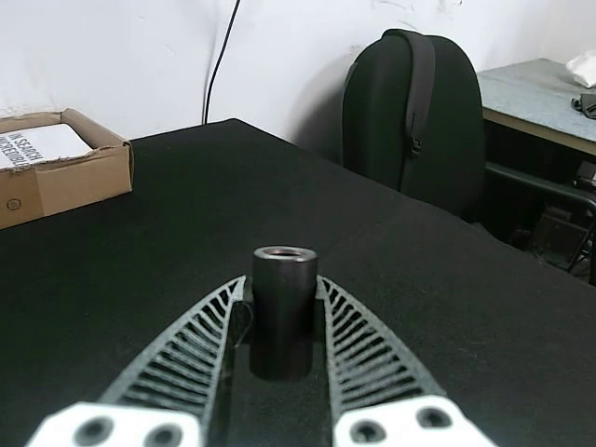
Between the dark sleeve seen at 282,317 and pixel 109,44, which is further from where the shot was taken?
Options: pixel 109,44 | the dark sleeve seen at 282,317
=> pixel 109,44
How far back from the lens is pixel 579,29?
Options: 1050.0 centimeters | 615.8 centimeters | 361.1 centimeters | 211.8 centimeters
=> 211.8 centimeters
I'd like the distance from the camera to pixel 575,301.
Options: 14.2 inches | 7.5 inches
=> 14.2 inches
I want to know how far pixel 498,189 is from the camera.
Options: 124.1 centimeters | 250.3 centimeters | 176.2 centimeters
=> 124.1 centimeters
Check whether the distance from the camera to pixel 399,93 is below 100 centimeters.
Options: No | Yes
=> Yes
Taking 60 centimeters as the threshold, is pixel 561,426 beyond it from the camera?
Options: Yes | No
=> No
